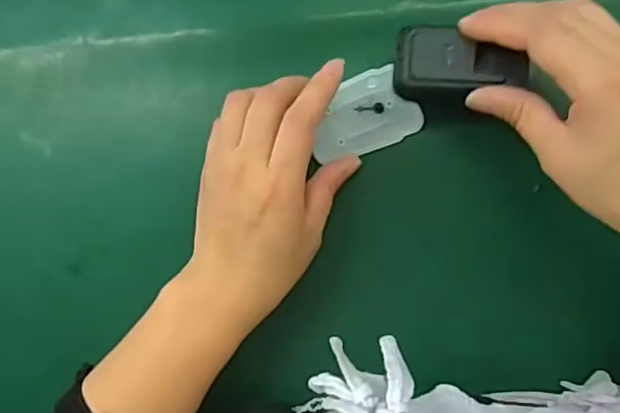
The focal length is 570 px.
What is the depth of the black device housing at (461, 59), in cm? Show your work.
Endpoints: (393, 64), (530, 64)
True size ≈ 7.2 cm
Apparent size = 530 − 393 = 137 px
Depth = focal length × true size ÷ apparent size = 570 × 7.2 ÷ 137 = 30.0 cm
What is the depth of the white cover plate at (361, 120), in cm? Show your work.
Endpoints: (313, 154), (423, 113)
True size ≈ 7.1 cm
Apparent size = √((423 − 313)² + (154 − 113)²) = 117 px
Depth = focal length × true size ÷ apparent size = 570 × 7.1 ÷ 117 = 34.6 cm
